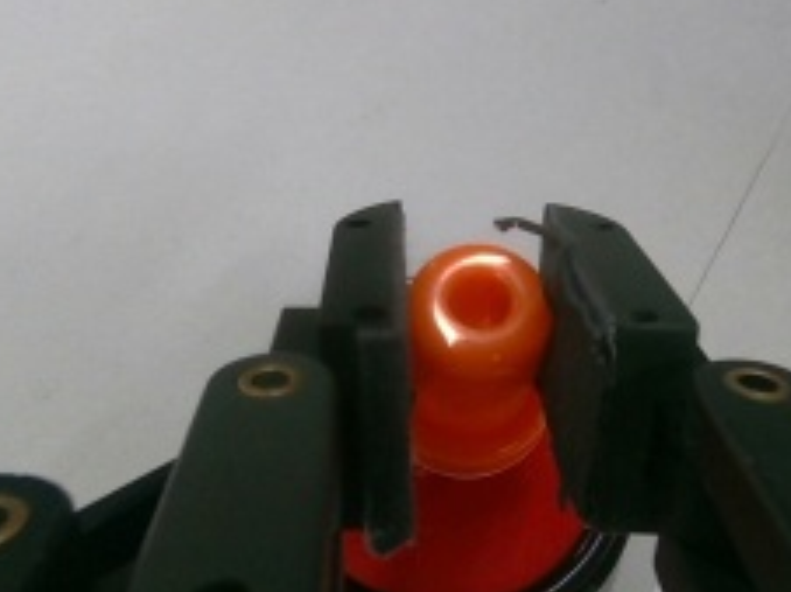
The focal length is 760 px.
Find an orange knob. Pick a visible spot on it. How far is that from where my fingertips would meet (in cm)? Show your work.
Where the fingertips would meet: at (453, 310), depth ~ 10.8 cm
Orange knob: at (477, 310), depth ~ 10.4 cm
Ahead = object depth - fingertip depth = 10.4 - 10.8 = -0.4 cm
Right of the fingertips ~ 0.3 cm
Down from the fingertips ~ 0.0 cm
Distance = sqrt(ahead**2 + right**2 + down**2) = sqrt((-0.4)**2 + 0.3**2 + 0.0**2) = 0.5 cm
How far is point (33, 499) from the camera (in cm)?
6.1
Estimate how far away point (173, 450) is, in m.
0.137
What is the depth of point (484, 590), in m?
0.118
